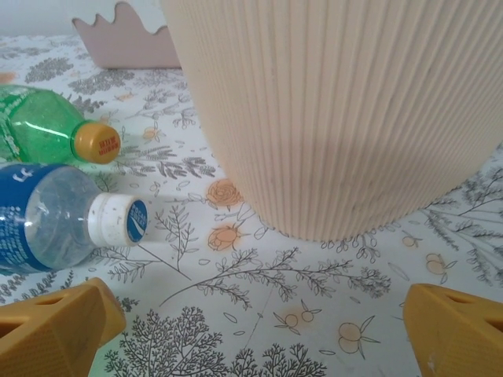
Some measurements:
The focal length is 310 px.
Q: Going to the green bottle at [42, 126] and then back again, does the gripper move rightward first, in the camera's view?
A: no
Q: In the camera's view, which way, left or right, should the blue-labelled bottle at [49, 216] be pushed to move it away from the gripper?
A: left
